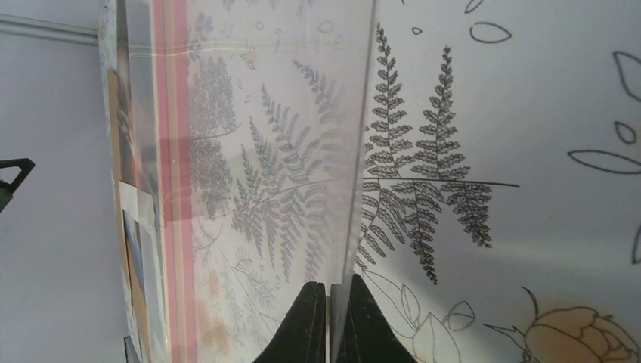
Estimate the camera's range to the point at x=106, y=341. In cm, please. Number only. 78.9
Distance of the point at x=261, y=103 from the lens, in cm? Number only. 15.7
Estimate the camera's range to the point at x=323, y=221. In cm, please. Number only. 12.7
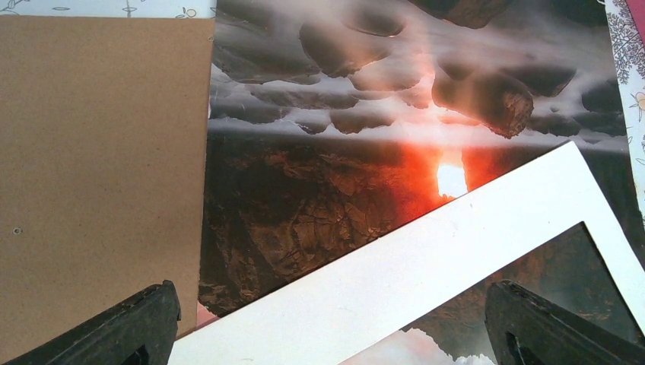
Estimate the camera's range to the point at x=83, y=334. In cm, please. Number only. 6.4
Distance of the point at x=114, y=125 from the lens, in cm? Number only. 18.0
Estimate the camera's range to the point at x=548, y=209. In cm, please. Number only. 21.6
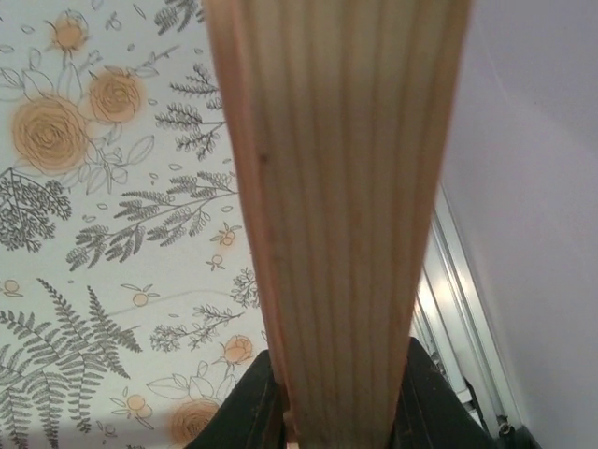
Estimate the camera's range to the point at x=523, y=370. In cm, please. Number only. 25.6
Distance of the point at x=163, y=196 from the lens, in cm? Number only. 23.3
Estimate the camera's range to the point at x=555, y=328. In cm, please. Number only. 21.0
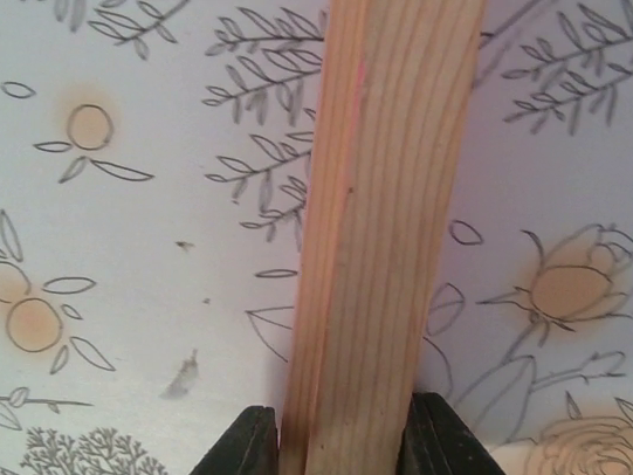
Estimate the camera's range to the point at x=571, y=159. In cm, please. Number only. 8.2
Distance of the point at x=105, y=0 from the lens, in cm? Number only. 8.6
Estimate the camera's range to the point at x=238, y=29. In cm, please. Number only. 8.4
